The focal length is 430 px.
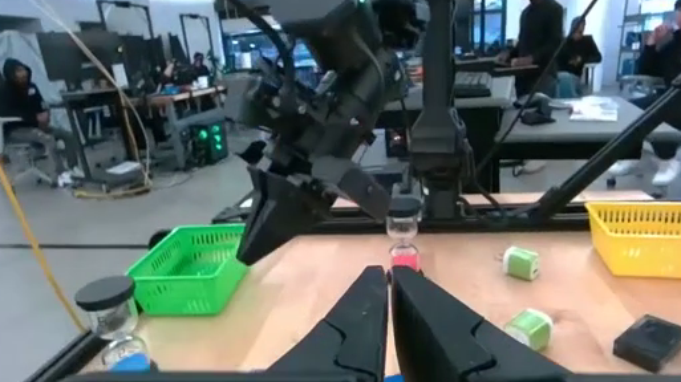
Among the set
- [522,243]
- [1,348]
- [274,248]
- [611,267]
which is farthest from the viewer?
[1,348]

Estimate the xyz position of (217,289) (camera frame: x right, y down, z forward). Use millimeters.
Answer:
(-136, 109, 471)

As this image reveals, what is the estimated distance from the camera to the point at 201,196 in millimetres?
3606

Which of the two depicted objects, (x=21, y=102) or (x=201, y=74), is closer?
(x=21, y=102)

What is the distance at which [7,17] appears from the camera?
4.385m

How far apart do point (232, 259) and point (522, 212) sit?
419mm

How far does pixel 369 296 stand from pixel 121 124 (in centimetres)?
448.4

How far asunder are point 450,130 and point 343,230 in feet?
0.728

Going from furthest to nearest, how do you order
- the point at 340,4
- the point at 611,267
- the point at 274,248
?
the point at 611,267, the point at 274,248, the point at 340,4

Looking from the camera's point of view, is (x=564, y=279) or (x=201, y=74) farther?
(x=201, y=74)

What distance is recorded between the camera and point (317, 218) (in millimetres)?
348

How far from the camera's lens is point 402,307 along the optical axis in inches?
3.57

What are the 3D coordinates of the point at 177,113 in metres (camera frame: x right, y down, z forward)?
(-1.715, -0.813, 4.552)

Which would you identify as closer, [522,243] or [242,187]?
[522,243]

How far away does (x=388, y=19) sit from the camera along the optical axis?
36.2 cm

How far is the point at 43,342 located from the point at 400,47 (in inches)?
84.50

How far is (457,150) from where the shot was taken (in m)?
0.614

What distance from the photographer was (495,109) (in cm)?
93.4

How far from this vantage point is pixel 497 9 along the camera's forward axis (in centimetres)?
359.5

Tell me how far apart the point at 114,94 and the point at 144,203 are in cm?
106.7

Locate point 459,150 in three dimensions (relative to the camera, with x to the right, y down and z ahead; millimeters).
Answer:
(171, -58, 616)

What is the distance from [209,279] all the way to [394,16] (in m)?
0.321

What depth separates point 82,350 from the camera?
0.421m
